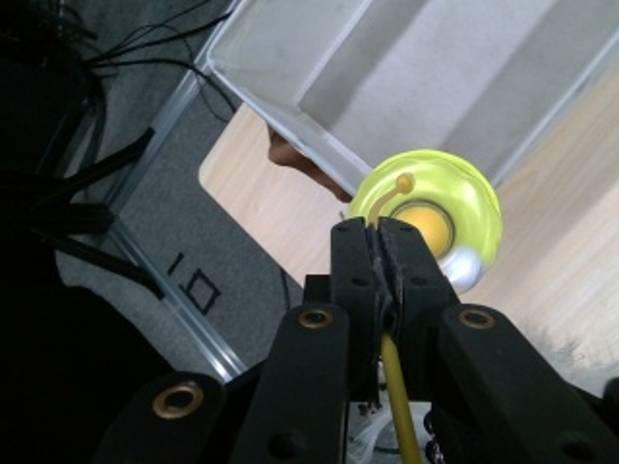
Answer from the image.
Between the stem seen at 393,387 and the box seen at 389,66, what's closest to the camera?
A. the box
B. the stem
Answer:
B
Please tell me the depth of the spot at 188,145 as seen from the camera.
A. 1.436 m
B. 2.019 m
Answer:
A
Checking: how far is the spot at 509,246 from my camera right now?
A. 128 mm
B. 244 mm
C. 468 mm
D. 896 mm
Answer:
C
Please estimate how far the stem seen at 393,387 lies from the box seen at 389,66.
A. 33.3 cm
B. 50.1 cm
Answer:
B
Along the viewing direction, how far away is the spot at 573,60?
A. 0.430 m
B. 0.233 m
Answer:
A
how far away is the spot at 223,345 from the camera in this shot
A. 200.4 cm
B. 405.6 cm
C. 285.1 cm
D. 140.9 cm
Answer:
D
